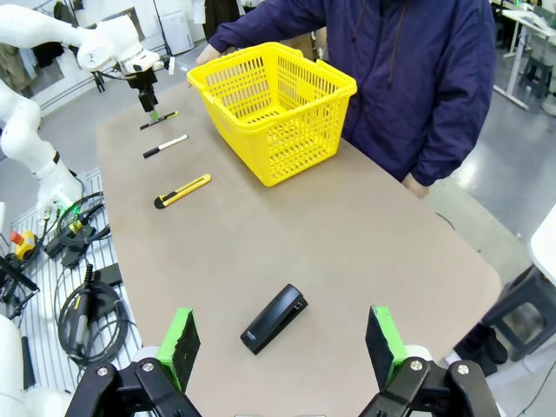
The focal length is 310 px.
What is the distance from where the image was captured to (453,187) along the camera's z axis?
5.820 feet

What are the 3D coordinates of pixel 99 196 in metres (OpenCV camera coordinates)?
(-0.604, -0.065, 0.948)

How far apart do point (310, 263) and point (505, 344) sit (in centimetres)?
123.4

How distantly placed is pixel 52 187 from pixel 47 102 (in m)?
3.56

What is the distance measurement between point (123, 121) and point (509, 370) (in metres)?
1.63

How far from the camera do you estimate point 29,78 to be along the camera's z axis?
272.0 centimetres

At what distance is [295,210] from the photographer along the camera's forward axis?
625mm

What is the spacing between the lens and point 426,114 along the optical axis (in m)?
0.60

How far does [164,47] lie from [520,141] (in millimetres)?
4247

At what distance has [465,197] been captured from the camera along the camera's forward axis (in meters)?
1.71

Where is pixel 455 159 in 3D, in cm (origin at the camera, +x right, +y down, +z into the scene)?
(38.1, -12.1, 59.7)

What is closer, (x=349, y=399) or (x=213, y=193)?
(x=349, y=399)

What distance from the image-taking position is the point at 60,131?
286.7 centimetres

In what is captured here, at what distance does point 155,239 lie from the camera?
2.047ft

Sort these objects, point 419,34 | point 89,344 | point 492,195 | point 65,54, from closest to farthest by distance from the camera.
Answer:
point 419,34 < point 89,344 < point 492,195 < point 65,54

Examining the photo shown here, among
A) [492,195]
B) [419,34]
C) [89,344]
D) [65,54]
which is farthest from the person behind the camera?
[65,54]

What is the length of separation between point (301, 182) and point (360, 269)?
0.24 m

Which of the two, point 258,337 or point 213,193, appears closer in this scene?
point 258,337

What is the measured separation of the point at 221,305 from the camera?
51.5 centimetres

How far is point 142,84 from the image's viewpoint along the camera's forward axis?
0.77 meters

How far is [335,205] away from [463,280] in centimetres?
28.6

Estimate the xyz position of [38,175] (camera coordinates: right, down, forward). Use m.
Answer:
(-0.762, -0.130, 0.793)
